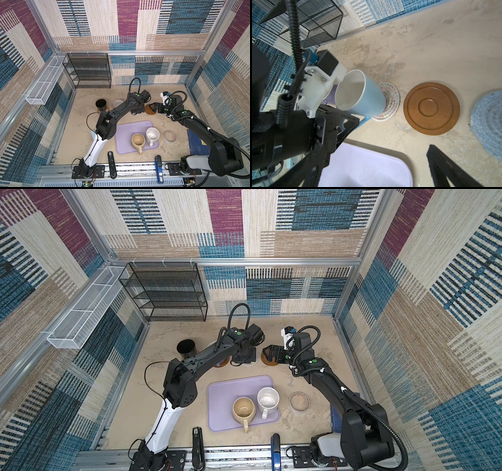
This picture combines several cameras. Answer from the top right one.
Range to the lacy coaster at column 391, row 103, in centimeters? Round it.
28 cm
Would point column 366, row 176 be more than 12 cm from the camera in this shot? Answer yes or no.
Yes
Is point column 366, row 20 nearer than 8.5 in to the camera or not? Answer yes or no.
No
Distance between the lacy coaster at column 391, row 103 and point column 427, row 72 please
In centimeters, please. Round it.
12 cm
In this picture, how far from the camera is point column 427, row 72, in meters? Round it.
0.27 m
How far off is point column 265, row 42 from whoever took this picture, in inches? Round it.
22 in
